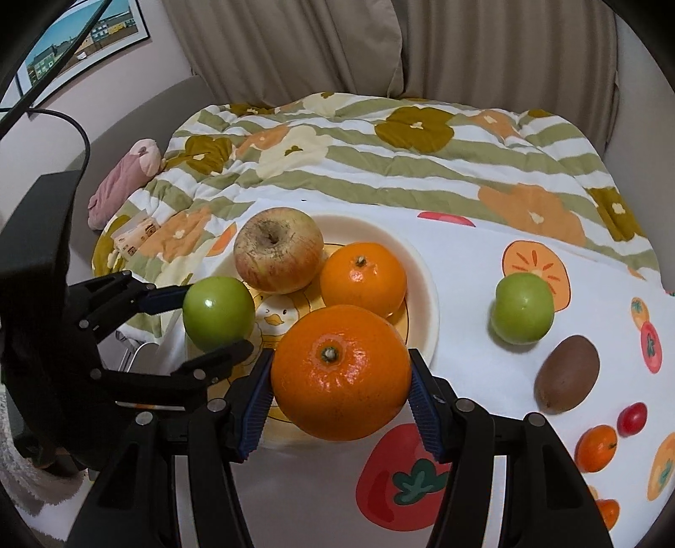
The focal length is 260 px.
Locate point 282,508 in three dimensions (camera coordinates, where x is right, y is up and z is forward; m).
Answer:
(-0.040, -0.158, 0.133)

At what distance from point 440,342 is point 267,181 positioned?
2.248ft

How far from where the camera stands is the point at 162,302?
156mm

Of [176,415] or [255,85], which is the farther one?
[255,85]

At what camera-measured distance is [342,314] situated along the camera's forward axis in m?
0.105

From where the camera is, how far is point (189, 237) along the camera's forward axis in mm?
629

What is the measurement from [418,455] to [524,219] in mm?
526

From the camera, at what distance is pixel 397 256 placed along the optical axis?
201mm

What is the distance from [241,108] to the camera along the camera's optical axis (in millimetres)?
1029

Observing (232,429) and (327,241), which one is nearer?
(232,429)

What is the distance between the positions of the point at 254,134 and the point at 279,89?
0.470 meters

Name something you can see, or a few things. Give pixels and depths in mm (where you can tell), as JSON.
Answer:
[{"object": "white fruit-printed cloth", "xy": [464, 270], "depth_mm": 213}, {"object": "brown kiwi", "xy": [568, 373]}, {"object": "striped floral quilt", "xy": [380, 169], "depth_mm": 622}, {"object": "small red fruit", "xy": [632, 418]}, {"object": "small orange fruit", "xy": [596, 448]}]

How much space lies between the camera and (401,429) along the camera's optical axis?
0.155m

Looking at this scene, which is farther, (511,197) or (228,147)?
(228,147)

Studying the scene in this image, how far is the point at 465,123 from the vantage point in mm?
575

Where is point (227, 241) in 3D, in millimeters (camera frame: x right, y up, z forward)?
(-133, 57, 290)

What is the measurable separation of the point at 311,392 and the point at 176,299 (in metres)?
0.137

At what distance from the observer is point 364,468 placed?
0.474 feet
